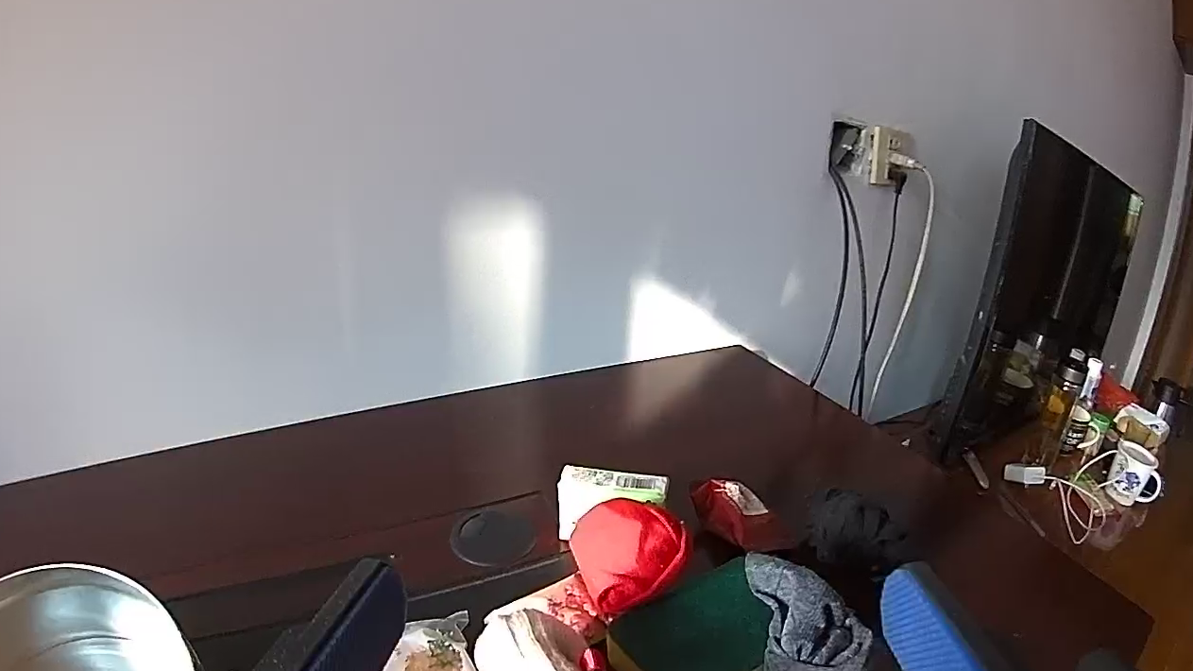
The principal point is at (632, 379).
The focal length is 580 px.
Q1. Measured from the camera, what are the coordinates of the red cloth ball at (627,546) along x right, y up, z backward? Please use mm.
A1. (-6, -79, -304)

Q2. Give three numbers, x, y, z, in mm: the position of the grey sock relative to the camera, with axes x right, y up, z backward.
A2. (86, -118, -258)

